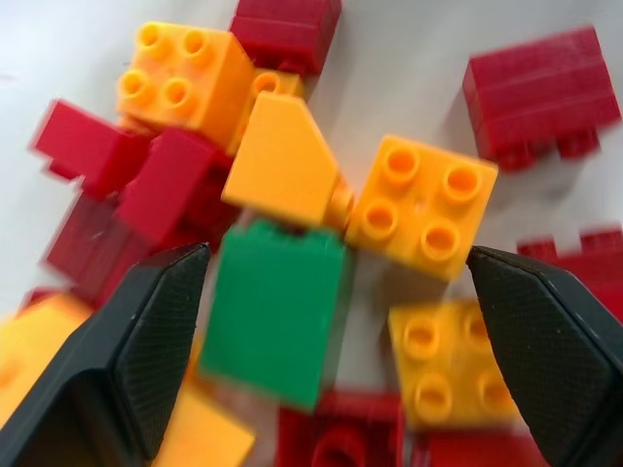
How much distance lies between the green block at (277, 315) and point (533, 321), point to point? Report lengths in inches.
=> Around 2 in.
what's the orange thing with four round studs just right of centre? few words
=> a toy building brick
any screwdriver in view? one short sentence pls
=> No, there's no screwdriver in view.
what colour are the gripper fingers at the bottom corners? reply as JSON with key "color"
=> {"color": "black"}
